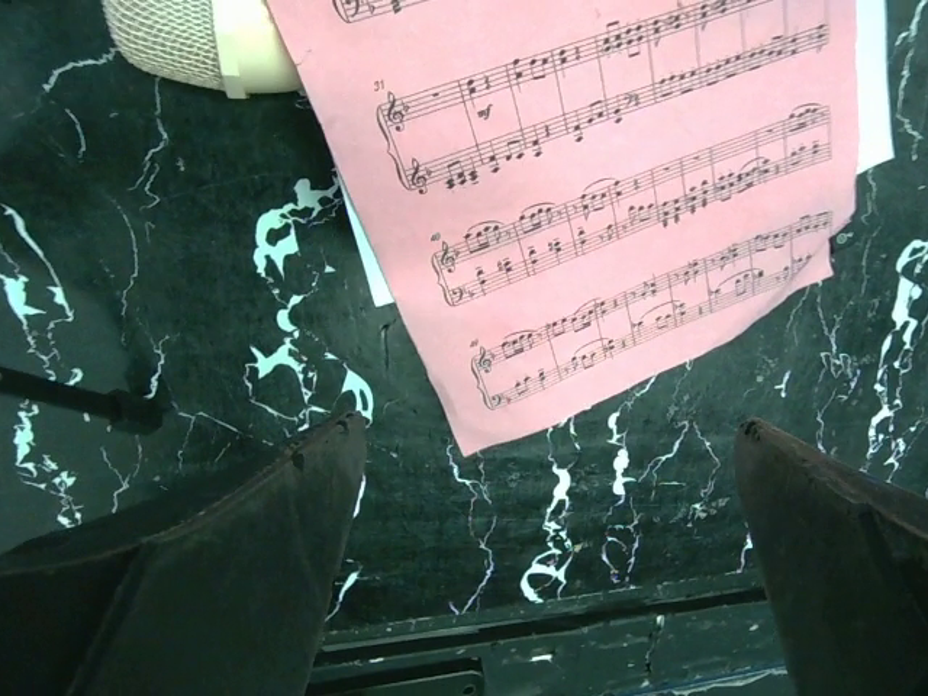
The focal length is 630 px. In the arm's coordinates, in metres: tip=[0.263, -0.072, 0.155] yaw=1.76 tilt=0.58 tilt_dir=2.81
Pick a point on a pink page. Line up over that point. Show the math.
Pink page: pixel (596, 148)
Spot straight below the gripper: (468, 303)
Offset right in the picture: about 0.051 m
Offset up in the picture: about 0.055 m
Picture right, in the arm's axes = (cos(yaw), sin(yaw)) = (cos(1.76), sin(1.76)) = (-0.188, 0.982)
Picture up, in the arm's axes = (-sin(yaw), cos(yaw)) = (-0.982, -0.188)
Move = offset right * picture right + offset up * picture up = 0.051 * (-0.188, 0.982) + 0.055 * (-0.982, -0.188) = (-0.064, 0.040) m
Target = tip + move = (0.263, -0.072) + (-0.064, 0.040) = (0.199, -0.032) m
Length of the move = sqrt((-0.064)^2 + 0.040^2) = 0.075 m
Lined up before the move (within 0.02 m)? 0.075 >= 0.02, so no
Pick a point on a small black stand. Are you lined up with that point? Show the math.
Small black stand: pixel (131, 412)
Spot straight below the gripper: (468, 303)
Offset right in the picture: about -0.129 m
Offset up in the picture: about -0.039 m
Picture right, in the arm's axes = (cos(yaw), sin(yaw)) = (cos(1.76), sin(1.76)) = (-0.188, 0.982)
Picture up, in the arm's axes = (-sin(yaw), cos(yaw)) = (-0.982, -0.188)
Move = offset right * picture right + offset up * picture up = -0.129 * (-0.188, 0.982) + (-0.039) * (-0.982, -0.188) = (0.063, -0.119) m
Target = tip + move = (0.263, -0.072) + (0.063, -0.119) = (0.326, -0.191) m
Length of the move = sqrt(0.063^2 + (-0.119)^2) = 0.135 m
Lined up (within 0.02 m)? 0.135 >= 0.02, so no
